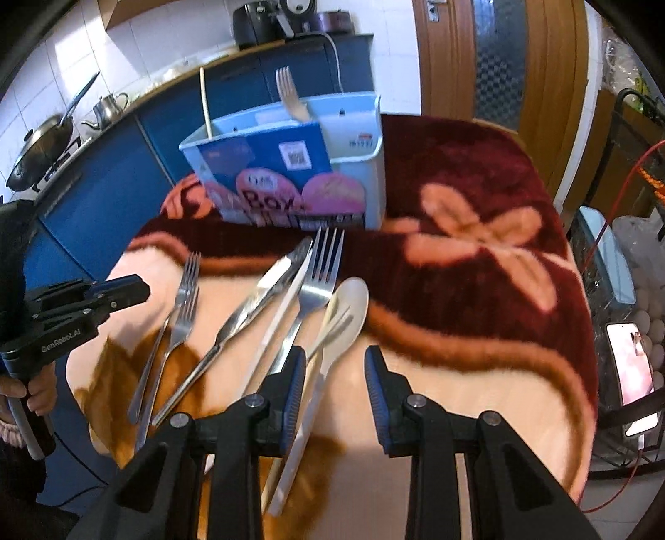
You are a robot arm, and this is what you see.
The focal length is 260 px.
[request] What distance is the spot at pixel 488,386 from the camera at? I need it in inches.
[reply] 5.2 inches
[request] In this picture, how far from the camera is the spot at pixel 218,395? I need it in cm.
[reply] 15.9 centimetres
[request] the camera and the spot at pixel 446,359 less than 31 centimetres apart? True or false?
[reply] true
